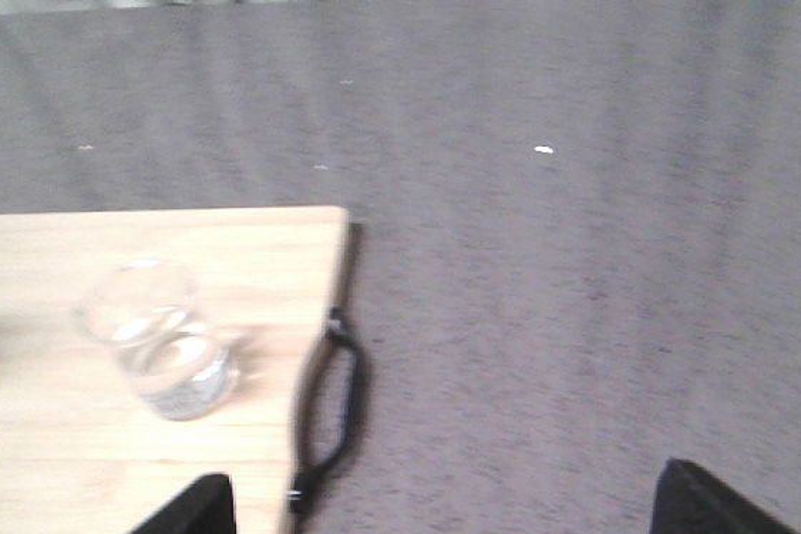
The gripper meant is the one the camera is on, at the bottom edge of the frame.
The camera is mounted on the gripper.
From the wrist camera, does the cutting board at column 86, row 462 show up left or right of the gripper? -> left
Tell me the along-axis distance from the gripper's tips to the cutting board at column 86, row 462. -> 176 mm
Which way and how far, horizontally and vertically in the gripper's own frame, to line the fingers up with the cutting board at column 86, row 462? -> 161 mm to the left; 96 mm down
